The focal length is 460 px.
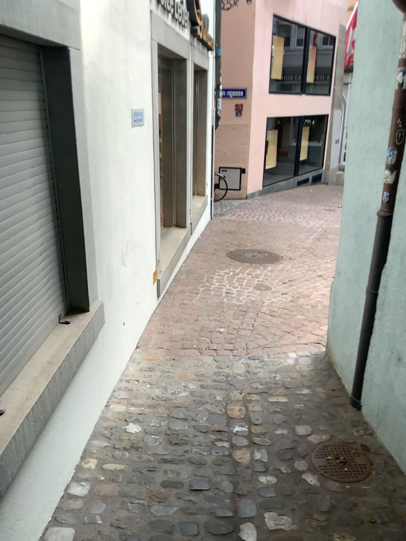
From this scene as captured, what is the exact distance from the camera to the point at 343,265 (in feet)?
9.73

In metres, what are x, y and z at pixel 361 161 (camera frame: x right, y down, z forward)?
(0.85, -0.59, 2.49)

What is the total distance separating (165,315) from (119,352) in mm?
1089

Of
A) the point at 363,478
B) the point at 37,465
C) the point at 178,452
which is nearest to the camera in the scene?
the point at 37,465

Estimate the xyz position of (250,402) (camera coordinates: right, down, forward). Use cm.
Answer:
(27, 76, 269)

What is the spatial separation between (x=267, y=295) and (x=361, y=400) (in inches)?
75.9

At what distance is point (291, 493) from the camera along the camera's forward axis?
79.2 inches

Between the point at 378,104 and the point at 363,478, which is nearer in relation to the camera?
the point at 363,478

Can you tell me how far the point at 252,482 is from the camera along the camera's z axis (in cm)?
208

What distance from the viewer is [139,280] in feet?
11.0

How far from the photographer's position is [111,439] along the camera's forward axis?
230 cm

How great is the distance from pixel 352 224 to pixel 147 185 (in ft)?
5.15

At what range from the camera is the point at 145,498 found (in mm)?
1956

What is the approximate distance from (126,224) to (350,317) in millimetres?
1488

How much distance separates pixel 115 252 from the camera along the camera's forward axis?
2597 millimetres

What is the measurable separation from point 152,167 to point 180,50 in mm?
1523

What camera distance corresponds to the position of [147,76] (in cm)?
320

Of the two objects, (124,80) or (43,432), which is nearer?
(43,432)

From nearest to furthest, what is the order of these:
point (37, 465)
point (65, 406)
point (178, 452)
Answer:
point (37, 465) → point (65, 406) → point (178, 452)

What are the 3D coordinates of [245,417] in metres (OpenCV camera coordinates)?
(0.23, 0.81, 2.55)

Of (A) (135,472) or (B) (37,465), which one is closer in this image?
(B) (37,465)

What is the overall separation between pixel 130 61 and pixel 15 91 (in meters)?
1.43

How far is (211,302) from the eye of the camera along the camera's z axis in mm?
4224
